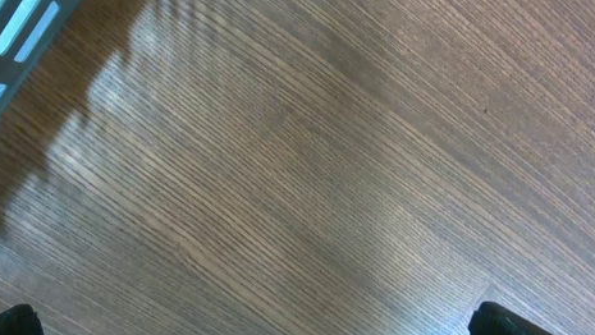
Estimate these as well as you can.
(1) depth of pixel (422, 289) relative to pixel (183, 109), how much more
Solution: 3.8 cm
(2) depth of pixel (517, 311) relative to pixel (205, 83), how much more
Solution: 5.2 cm
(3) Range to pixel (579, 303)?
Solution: 27.8 cm
